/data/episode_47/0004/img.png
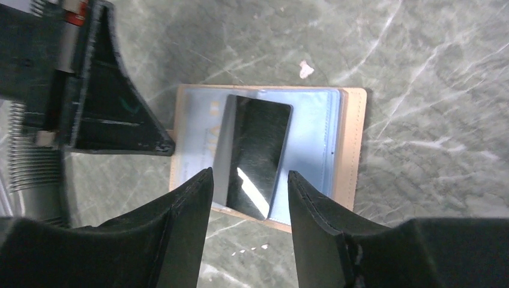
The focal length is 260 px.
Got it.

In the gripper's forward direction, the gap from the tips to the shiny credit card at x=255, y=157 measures 3.4 cm.
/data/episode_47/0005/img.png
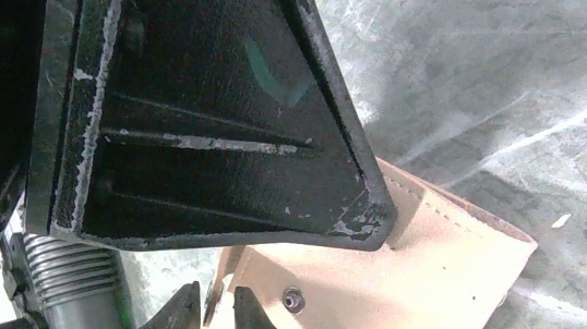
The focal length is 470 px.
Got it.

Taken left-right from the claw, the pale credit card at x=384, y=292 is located 4.7 cm to the right.
